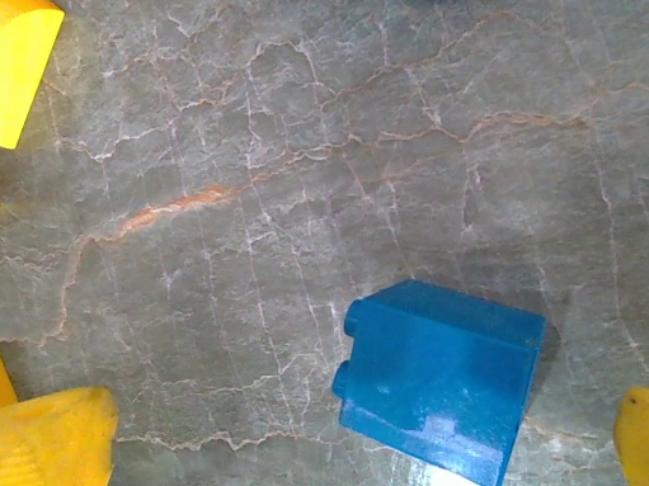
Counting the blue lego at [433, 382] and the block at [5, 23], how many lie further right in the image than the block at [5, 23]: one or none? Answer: one
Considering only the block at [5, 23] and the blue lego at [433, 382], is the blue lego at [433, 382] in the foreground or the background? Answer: the foreground
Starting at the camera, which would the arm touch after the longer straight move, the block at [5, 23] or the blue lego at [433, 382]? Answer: the block
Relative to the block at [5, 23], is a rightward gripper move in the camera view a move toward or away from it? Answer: away from
